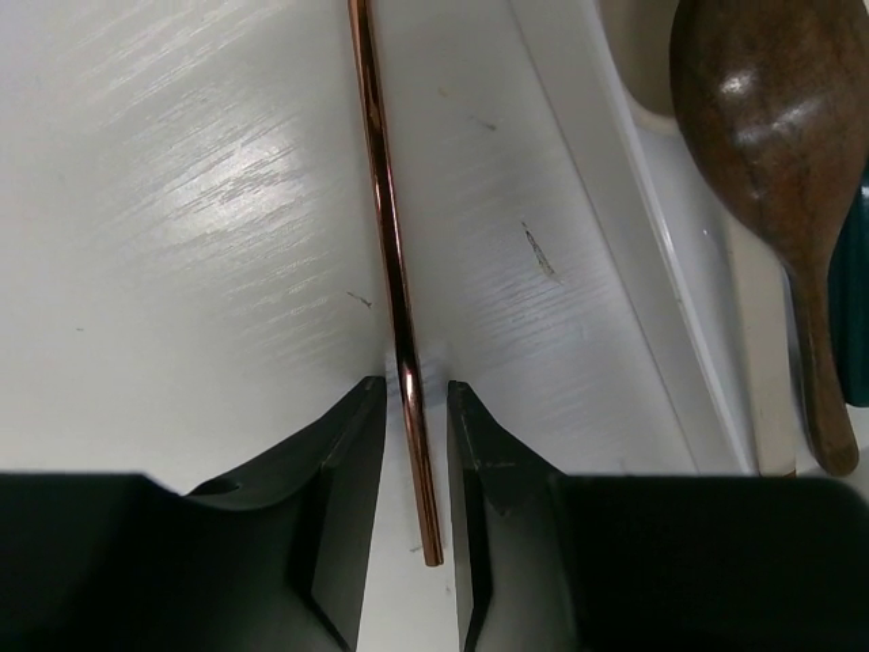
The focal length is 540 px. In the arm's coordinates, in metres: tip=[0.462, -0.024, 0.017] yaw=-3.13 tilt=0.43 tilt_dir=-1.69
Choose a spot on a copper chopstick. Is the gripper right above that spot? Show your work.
Copper chopstick: pixel (384, 182)
Where the gripper would land: (412, 390)
Offset right in the image ≈ -0.005 m
Offset up in the image ≈ 0.058 m
Image right, in the arm's axes = (cos(yaw), sin(yaw)) = (cos(-3.13), sin(-3.13)) = (-1.000, -0.012)
Image up, in the arm's axes = (-sin(yaw), cos(yaw)) = (0.012, -1.000)
Move = offset right × image right + offset up × image up = -0.005 × (-1.000, -0.012) + 0.058 × (0.012, -1.000) = (0.006, -0.058) m
Target = tip + move = (0.462, -0.024) + (0.006, -0.058) = (0.468, -0.082) m
Length of the move = √(0.006² + (-0.058)²) = 0.058 m
Lined up (within 0.02 m)? 0.058 ≥ 0.02, so no
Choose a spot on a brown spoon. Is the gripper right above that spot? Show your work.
Brown spoon: pixel (767, 74)
Where the gripper would land: (412, 390)
Offset right in the image ≈ 0.058 m
Offset up in the image ≈ 0.081 m
Image right, in the arm's axes = (cos(yaw), sin(yaw)) = (cos(-3.13), sin(-3.13)) = (-1.000, -0.012)
Image up, in the arm's axes = (-sin(yaw), cos(yaw)) = (0.012, -1.000)
Move = offset right × image right + offset up × image up = 0.058 × (-1.000, -0.012) + 0.081 × (0.012, -1.000) = (-0.057, -0.082) m
Target = tip + move = (0.462, -0.024) + (-0.057, -0.082) = (0.405, -0.106) m
Length of the move = √((-0.057)² + (-0.082)²) = 0.100 m
Lined up (within 0.02 m)? 0.100 ≥ 0.02, so no
